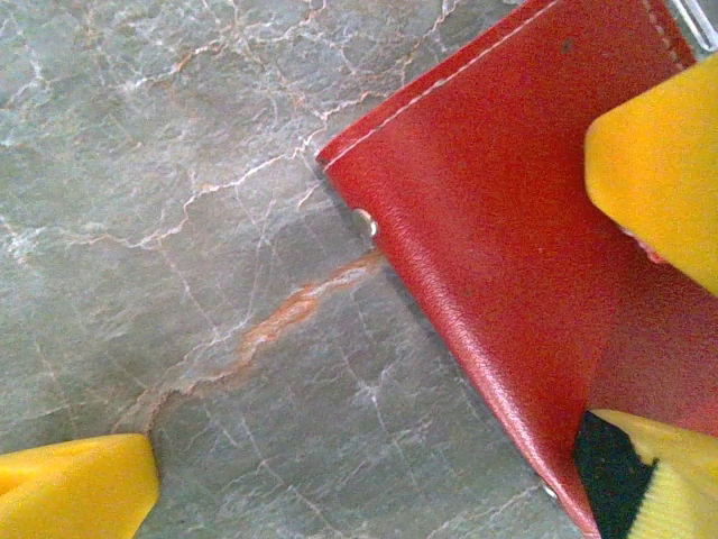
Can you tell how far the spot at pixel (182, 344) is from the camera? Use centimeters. 9.3cm
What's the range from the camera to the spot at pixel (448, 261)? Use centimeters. 8.6cm
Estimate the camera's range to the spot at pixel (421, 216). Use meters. 0.085m
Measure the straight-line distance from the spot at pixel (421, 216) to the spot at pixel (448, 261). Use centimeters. 1.0cm
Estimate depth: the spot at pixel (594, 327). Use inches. 3.6in
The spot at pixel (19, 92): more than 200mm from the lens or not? no
